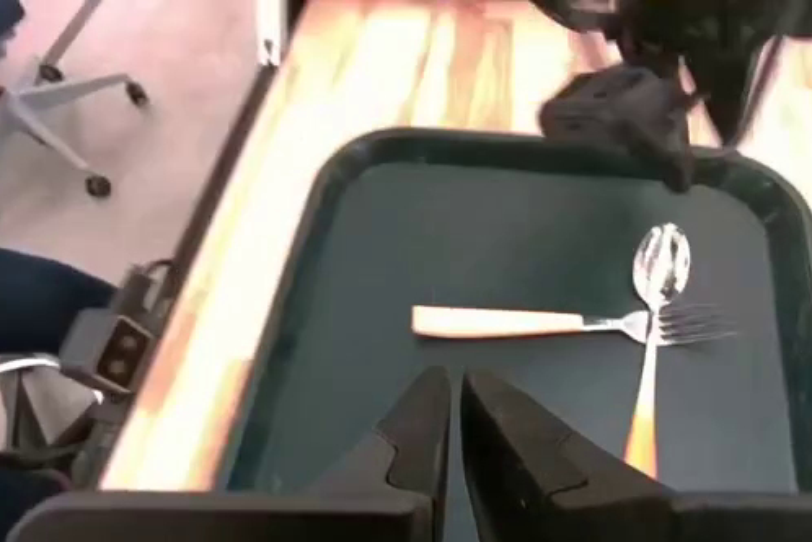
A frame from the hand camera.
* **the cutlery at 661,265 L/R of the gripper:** right
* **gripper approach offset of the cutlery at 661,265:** 26 cm
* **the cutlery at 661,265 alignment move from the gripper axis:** right 17 cm, then down 5 cm
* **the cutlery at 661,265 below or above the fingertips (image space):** above
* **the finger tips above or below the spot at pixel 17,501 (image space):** above
